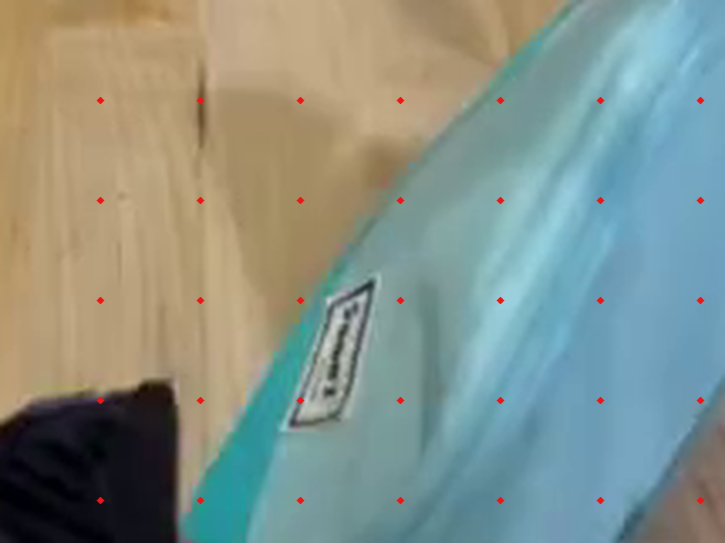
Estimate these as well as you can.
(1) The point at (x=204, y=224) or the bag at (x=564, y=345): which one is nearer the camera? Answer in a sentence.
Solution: It looks like the bag at (x=564, y=345) is nearer.
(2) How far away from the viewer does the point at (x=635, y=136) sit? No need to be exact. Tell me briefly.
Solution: Approximately 23 centimeters.
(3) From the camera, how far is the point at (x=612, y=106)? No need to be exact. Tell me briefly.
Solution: About 23 centimeters.
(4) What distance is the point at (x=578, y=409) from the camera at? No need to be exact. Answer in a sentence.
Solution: It's 22 centimeters away.
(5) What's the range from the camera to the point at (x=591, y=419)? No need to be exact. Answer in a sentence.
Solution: The camera is 22 centimeters from the point at (x=591, y=419).
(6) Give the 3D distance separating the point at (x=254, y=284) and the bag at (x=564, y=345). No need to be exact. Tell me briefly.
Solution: Best guess: 12 centimeters.
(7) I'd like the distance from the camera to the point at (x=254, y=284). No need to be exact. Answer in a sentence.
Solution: That's 31 centimeters.
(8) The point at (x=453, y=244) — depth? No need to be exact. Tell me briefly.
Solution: Around 22 centimeters.
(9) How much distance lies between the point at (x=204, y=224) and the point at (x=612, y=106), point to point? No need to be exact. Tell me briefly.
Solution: Straight line: 13 centimeters.
